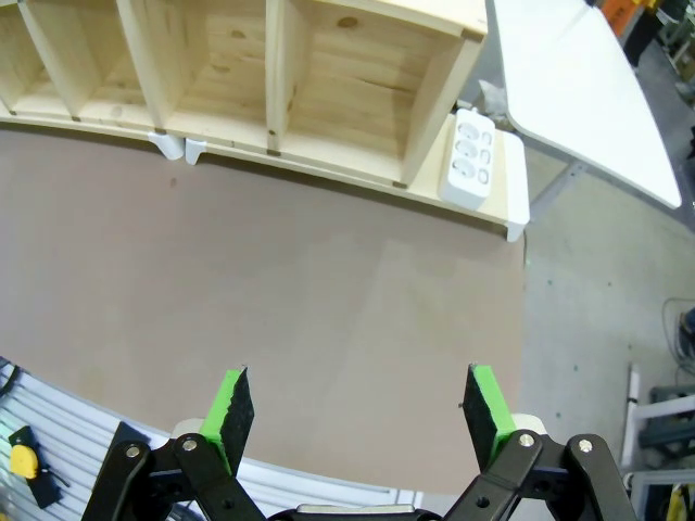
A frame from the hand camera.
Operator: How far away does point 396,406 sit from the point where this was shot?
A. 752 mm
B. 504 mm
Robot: B
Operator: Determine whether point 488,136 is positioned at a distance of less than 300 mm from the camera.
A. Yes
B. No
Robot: B
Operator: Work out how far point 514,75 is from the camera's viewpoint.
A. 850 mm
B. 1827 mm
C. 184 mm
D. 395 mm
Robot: A
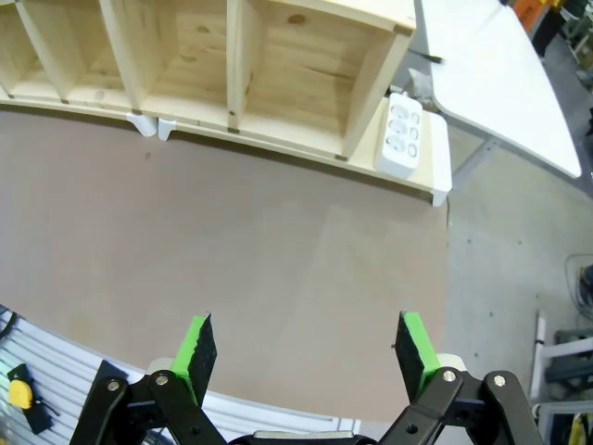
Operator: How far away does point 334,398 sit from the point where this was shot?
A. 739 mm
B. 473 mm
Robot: B
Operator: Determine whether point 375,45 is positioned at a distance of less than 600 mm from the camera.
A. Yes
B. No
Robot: A
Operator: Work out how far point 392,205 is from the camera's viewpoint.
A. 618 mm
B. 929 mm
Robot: A
